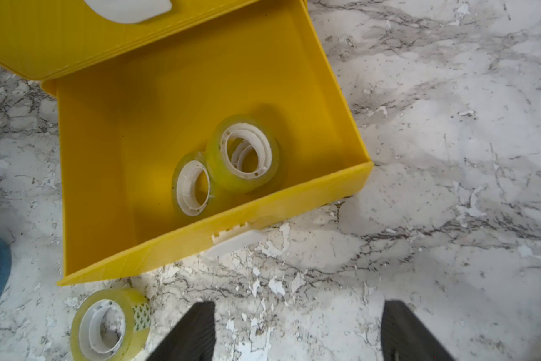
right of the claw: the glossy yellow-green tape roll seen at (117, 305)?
No
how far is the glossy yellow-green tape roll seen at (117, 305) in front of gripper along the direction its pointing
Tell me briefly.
6.8cm from the fingertips.
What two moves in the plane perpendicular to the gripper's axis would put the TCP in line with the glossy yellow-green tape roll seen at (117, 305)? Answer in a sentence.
Move 12.0cm left and 8.2cm down.
